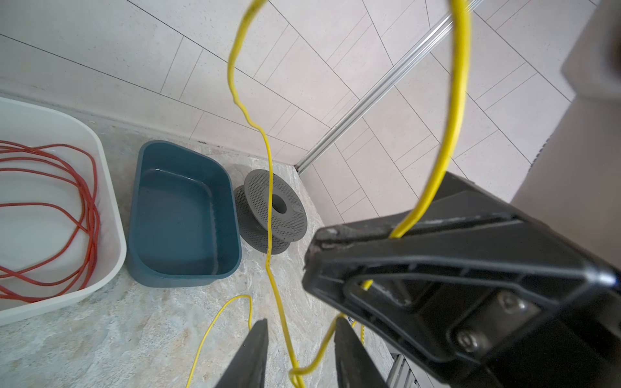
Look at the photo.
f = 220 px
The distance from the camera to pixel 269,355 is 39.4 cm.
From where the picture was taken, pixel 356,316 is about 8.1 cm away.
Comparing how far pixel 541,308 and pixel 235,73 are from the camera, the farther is pixel 235,73.
